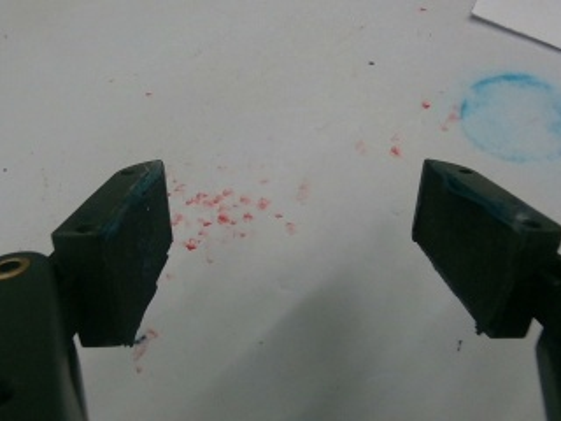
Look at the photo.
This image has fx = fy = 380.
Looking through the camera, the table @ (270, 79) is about 19.7 cm away.
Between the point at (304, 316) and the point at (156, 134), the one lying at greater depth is the point at (156, 134).
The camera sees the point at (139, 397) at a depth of 12.6 cm.
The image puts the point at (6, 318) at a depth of 5.9 cm.
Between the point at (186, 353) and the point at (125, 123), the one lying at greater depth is the point at (125, 123).
